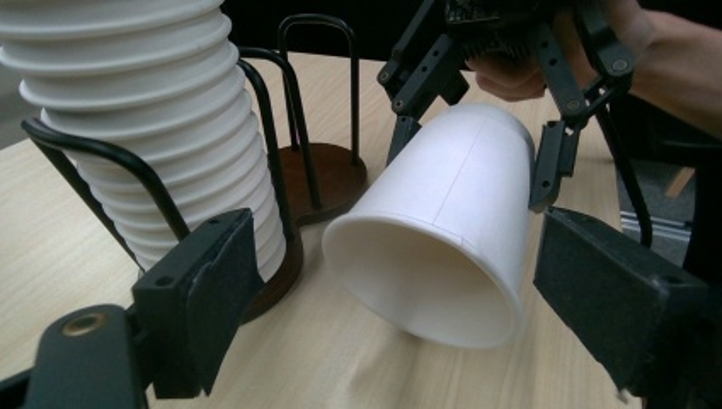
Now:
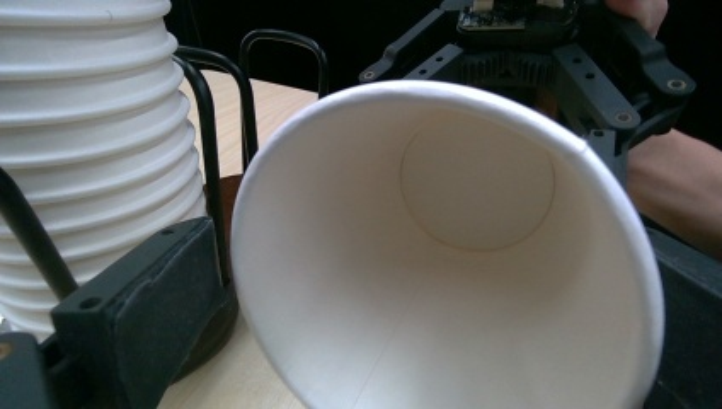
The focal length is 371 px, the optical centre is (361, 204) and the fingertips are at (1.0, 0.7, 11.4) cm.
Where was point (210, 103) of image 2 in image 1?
[265, 93]
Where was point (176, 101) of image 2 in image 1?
[242, 98]
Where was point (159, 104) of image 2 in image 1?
[232, 104]
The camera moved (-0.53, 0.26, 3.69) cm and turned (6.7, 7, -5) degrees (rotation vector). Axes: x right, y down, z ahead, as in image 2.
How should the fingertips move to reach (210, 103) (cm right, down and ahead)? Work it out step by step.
Same point in image 1: (265, 93)
Lens distortion: small
Without the rotation = (265, 93) rotated by (-6.7, -7, 5) degrees = (227, 126)
Shift in y = 126 − 103 = 23 px
Pixels from centre = 126 − 204 = -78 px
Depth = (focal length × move down − pixels from centre × move ahead) / shift = (371 × 0.26 − (-78) × 3.69) / 23 = (96.46 − (-287.82)) / 23 = 384.28 / 23 = 16.7 cm
Right of the camera = (x − centre x) × depth / focal length = (210 − 361) × 16.7 / 371 = -6.8 cm
Down from the camera = (y − centre y) × depth / focal length = (103 − 204) × 16.7 / 371 = -4.5 cm
From the fingertips = (right, down, depth) − fingertips = (-6.8, -4.5, 16.7) − (1.0, 0.7, 11.4) = (-7.8, -5.2, 5.3) cm
Between the fingers? no
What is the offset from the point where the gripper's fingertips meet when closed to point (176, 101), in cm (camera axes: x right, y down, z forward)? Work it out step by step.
Same point in image 1: (242, 98)
Lens distortion: small
Without the rotation = (242, 98) rotated by (-6.7, -7, 5) degrees = (202, 128)
Shift in y = 128 − 101 = 27 px
Pixels from centre = 128 − 204 = -76 px
Depth = (focal length × move down − pixels from centre × move ahead) / shift = (371 × 0.26 − (-76) × 3.69) / 27 = (96.46 − (-280.44)) / 27 = 376.9 / 27 = 14.0 cm
Right of the camera = (x − centre x) × depth / focal length = (176 − 361) × 14.0 / 371 = -7.0 cm
Down from the camera = (y − centre y) × depth / focal length = (101 − 204) × 14.0 / 371 = -3.9 cm
From the fingertips = (right, down, depth) − fingertips = (-7.0, -3.9, 14.0) − (1.0, 0.7, 11.4) = (-8.0, -4.6, 2.6) cm
Between the fingers? no
